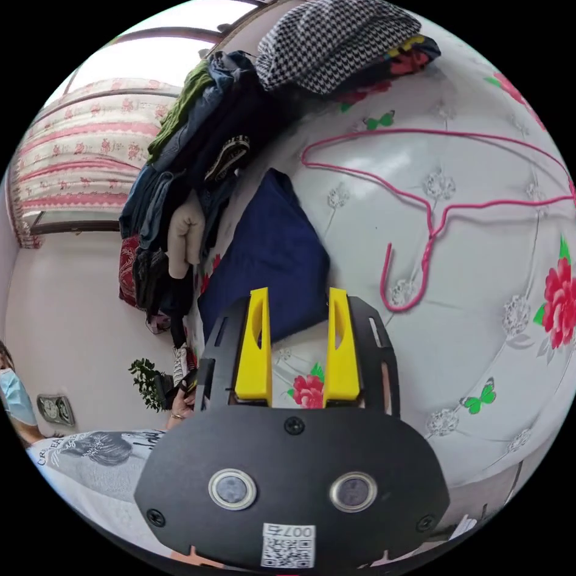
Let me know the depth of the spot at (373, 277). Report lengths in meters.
0.172 m
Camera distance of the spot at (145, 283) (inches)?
24.9 in
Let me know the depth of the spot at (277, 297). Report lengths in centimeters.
26.3 cm
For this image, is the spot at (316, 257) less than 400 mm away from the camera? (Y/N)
Y
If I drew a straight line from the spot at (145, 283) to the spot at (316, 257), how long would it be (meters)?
0.819 m
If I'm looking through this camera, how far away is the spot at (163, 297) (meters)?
0.711 m
